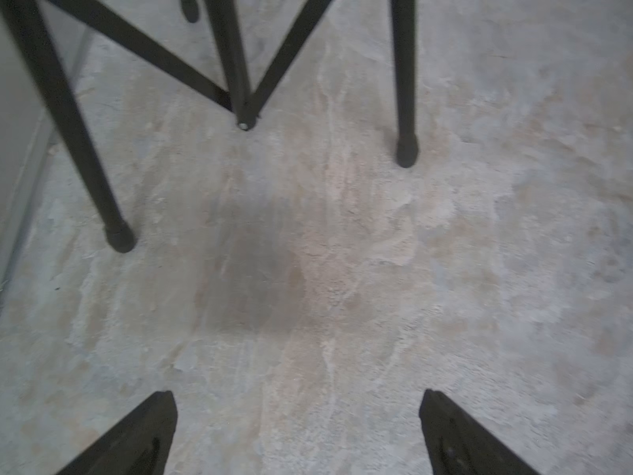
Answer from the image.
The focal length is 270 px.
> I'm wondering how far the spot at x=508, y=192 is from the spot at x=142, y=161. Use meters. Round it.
0.31
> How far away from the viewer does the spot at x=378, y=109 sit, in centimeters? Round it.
25
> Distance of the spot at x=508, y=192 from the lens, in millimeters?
230
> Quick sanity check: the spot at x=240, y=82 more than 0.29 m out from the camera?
No.
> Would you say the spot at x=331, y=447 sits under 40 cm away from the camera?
Yes.
